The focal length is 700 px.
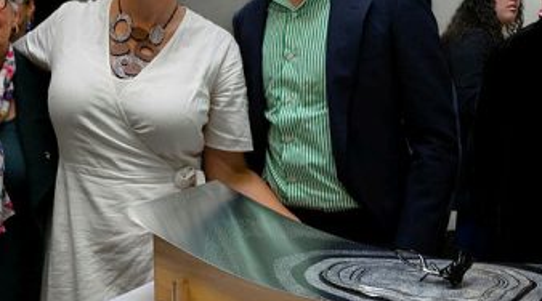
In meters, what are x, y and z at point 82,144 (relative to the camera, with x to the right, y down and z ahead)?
(-0.38, -0.01, 1.41)

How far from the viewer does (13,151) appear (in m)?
1.42

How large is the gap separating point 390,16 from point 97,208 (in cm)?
70

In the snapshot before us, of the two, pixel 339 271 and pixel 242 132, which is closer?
pixel 339 271

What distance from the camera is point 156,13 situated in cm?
144

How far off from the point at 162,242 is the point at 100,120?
51cm

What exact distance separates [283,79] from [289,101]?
1.9 inches

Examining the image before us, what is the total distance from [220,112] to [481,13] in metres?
2.28

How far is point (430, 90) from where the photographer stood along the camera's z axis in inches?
53.9

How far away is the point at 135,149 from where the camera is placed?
1.41 m

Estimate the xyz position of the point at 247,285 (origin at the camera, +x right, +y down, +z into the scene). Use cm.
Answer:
(-3, 17, 89)

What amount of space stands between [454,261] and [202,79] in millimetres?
650

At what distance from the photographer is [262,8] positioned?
1.50m

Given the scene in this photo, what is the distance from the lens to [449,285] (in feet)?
3.02

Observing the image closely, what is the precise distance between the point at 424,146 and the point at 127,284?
0.65 meters

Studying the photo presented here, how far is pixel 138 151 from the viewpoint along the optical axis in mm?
1415

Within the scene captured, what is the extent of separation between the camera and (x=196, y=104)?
1.38 m

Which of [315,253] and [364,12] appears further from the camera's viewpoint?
[364,12]

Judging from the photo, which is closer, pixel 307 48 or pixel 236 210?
pixel 236 210

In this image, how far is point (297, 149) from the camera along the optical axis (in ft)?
4.64

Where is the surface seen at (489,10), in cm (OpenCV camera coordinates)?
(102, -66, 330)
